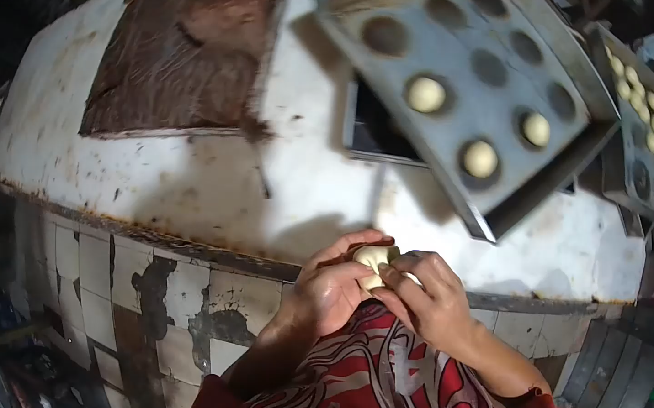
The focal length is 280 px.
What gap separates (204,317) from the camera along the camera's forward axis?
4.286ft

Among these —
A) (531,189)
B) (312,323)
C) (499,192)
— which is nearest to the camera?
(312,323)

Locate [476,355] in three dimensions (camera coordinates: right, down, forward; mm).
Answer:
(168, 170, 250)

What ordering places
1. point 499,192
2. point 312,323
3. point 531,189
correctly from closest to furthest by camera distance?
point 312,323
point 499,192
point 531,189

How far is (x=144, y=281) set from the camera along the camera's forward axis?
4.434 feet

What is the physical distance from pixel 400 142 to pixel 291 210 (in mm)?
204

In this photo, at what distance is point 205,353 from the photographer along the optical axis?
1295mm

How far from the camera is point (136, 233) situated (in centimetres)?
46.0

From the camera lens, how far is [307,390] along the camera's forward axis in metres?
0.240

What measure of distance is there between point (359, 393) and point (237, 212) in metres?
0.322

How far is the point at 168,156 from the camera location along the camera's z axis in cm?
45.6

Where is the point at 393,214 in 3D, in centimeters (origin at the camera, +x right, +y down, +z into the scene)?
(10.6, 1.7, 43.7)

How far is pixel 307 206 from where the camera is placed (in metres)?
0.439

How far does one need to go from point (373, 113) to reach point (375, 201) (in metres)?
0.143

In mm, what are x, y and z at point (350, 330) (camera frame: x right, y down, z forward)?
(33, 189, 387)

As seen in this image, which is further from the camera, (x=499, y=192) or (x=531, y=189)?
(x=531, y=189)

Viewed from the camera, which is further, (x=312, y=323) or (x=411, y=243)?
(x=411, y=243)

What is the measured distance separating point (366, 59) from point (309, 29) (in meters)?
0.169

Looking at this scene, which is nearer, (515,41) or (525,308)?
(515,41)

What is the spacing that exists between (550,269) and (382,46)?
19.93 inches

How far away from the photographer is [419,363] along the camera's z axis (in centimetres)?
29.2

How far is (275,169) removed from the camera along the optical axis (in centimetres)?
44.2

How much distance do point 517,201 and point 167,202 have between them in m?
0.631
